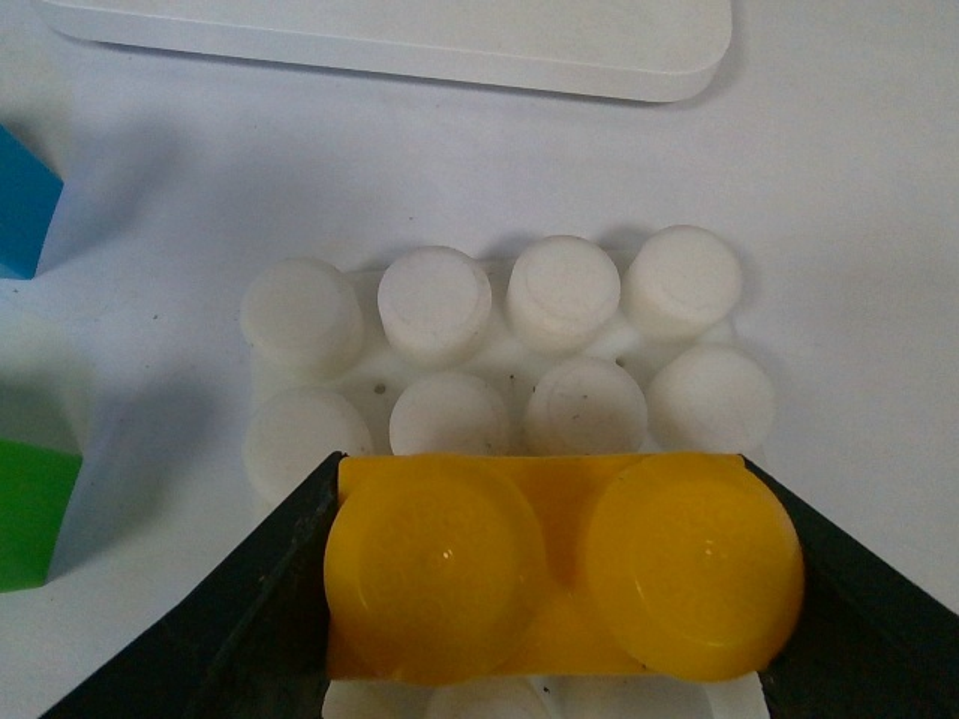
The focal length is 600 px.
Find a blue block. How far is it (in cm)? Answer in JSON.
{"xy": [32, 187], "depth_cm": 15.4}
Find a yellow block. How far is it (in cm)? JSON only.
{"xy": [471, 568], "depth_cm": 6.9}
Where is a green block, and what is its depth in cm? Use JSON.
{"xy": [38, 478], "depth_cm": 12.9}
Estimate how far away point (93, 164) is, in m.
0.169
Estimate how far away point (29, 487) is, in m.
0.126
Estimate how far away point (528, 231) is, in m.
0.173
